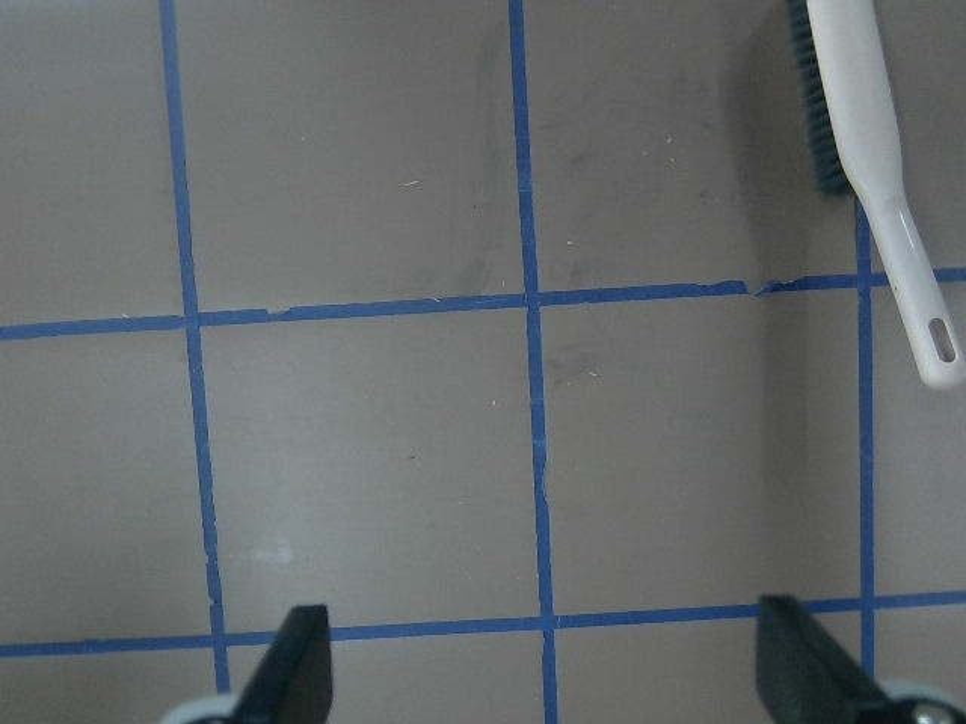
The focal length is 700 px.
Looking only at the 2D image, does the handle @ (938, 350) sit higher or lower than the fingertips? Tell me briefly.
The handle @ (938, 350) is higher in the 2D image.
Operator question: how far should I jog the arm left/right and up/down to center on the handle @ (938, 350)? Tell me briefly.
About 25.6 centimeters to the right and 3.9 centimeters up.
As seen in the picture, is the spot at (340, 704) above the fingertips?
No.
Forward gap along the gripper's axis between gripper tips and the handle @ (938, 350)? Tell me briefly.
About 26.5 centimeters along the axis.
